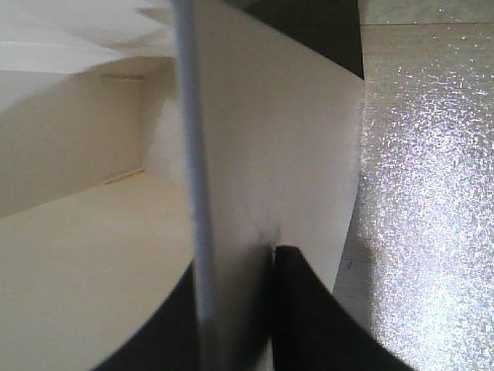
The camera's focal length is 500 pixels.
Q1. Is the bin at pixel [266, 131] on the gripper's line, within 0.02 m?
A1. no

